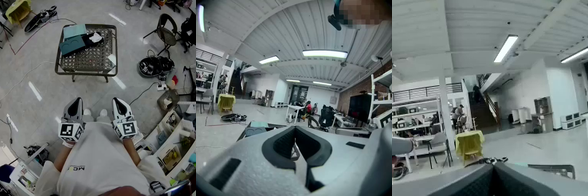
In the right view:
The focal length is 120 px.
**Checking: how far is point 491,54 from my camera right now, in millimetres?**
It's 3732 millimetres away.

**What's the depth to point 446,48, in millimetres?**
Its depth is about 2680 millimetres.

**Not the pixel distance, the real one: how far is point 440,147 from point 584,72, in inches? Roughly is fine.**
They're about 240 inches apart.

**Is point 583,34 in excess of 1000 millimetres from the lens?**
yes

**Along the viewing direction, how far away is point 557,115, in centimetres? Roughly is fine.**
Roughly 401 centimetres from the viewpoint.

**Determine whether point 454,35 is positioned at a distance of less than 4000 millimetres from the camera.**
yes

